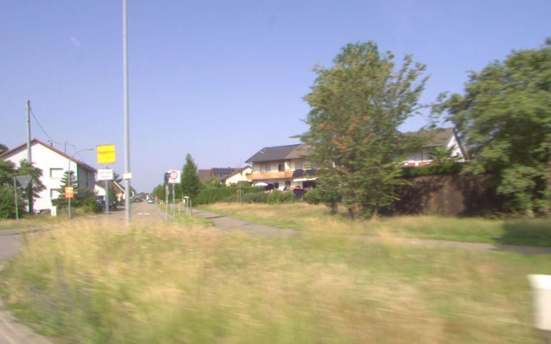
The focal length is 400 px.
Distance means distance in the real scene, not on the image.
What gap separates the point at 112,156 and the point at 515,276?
1304 cm

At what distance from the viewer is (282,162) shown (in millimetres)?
63697

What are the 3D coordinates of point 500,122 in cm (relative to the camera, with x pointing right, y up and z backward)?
(901, 190, -1530)

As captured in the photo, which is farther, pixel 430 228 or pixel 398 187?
pixel 398 187

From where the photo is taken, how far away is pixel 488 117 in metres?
14.2

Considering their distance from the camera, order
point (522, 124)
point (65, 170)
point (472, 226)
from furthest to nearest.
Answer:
1. point (65, 170)
2. point (522, 124)
3. point (472, 226)

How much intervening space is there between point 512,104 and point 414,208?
8.54m

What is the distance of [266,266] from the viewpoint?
6.72 meters

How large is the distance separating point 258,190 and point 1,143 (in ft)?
187

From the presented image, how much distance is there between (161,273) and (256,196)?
1805 inches

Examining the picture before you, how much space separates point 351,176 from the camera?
751 inches

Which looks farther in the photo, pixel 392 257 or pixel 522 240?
pixel 522 240

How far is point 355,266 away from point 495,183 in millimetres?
13093

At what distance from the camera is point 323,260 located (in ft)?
26.2

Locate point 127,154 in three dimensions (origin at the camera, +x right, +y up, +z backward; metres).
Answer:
(-5.01, 0.55, -14.06)

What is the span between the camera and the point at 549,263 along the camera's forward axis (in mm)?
5977

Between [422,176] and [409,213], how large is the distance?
2.14 metres

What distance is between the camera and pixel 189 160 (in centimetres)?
3024

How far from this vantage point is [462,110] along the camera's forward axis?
58.4 ft

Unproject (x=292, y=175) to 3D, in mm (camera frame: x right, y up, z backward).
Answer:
(2712, -528, -60514)

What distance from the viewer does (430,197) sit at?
69.7ft

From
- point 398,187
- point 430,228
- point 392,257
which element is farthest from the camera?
point 398,187

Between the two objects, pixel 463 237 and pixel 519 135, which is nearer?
pixel 463 237
